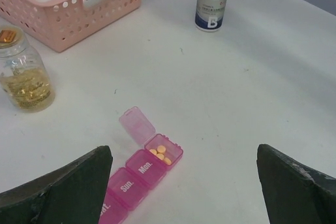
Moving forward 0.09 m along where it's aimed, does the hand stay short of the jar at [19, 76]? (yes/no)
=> yes
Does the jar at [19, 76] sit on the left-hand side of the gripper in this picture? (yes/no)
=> yes
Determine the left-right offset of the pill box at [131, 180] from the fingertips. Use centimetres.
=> Roughly 5.3 cm to the left for the pill box at [131, 180].
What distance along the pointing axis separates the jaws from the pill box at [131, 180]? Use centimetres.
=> About 3.3 cm.
